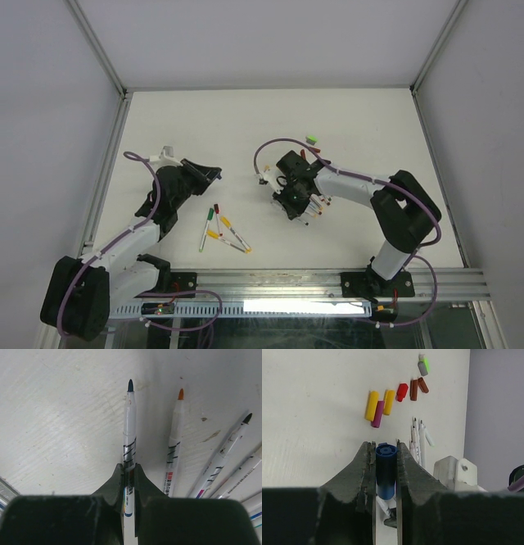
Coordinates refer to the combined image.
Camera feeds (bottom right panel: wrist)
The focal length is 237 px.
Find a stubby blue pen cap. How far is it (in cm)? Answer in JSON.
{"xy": [385, 473], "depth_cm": 12.7}
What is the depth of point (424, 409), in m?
0.511
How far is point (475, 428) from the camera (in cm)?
84.2
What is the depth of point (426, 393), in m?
0.520
